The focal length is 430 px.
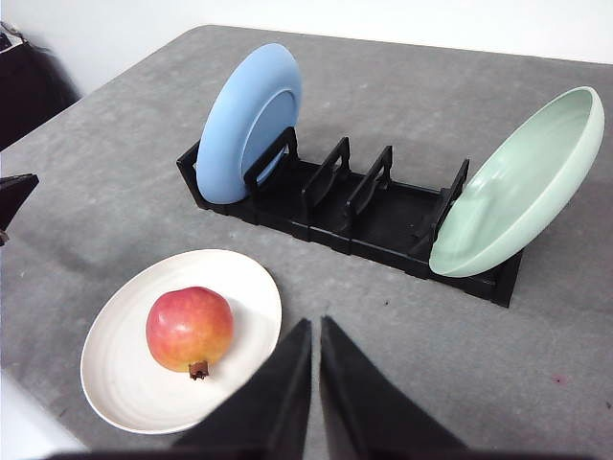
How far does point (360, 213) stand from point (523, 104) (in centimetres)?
31.9

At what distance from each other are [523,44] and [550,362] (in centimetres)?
55.1

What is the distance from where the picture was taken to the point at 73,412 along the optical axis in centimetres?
41.6

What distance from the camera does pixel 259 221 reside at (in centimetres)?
55.1

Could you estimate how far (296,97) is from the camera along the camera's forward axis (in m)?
0.53

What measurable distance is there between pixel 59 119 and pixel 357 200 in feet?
2.23

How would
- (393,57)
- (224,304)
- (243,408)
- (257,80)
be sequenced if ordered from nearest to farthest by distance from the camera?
(243,408) → (224,304) → (257,80) → (393,57)

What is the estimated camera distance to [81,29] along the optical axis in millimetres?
1350

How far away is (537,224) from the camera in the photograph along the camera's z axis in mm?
311

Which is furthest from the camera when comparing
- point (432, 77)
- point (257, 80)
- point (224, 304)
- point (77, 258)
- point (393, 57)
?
point (393, 57)

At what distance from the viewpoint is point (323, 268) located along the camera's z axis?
19.31 inches

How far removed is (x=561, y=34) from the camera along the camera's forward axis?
669mm

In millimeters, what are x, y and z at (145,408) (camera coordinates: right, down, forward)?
(-154, 163, 395)

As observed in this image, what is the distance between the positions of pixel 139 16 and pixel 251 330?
1.06 m

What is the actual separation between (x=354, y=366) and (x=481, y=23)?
78.0 cm

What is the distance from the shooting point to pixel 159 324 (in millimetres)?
388

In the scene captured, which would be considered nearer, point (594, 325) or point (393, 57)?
point (594, 325)

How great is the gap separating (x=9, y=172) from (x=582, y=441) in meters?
0.87

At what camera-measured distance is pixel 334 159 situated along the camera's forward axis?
1.740 feet

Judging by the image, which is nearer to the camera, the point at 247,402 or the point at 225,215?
the point at 247,402

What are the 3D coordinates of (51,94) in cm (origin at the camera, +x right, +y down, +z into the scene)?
(-97.2, -49.5, 160.4)

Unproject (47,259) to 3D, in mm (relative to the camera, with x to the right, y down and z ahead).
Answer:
(-352, 40, 573)

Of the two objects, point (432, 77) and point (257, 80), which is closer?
point (257, 80)
